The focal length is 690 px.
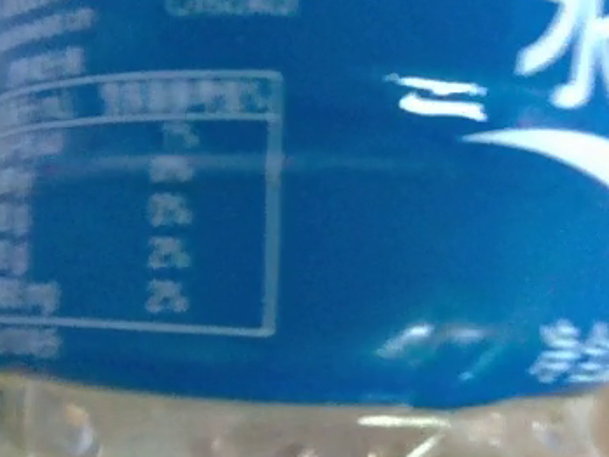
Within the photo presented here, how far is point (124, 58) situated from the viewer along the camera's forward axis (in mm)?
62

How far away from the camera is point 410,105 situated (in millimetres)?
61

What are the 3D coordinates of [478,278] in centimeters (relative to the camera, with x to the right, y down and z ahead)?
(1.6, 0.4, 6.2)

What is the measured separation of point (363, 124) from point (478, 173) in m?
0.01

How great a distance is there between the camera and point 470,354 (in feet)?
0.20

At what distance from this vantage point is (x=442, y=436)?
6.1cm

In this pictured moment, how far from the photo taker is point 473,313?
0.202ft

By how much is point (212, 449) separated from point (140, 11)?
1.56 inches

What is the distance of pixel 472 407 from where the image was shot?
2.44 inches

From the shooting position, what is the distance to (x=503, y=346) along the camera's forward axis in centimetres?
6.3

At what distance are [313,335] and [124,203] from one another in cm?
2.1

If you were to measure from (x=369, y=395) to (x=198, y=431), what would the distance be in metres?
0.01

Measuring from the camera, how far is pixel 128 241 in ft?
0.20

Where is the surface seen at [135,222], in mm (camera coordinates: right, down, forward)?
(-15, -1, 61)

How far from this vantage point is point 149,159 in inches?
2.39

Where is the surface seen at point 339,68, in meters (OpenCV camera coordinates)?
(0.003, -0.014, 0.060)

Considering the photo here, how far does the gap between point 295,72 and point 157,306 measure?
24 millimetres
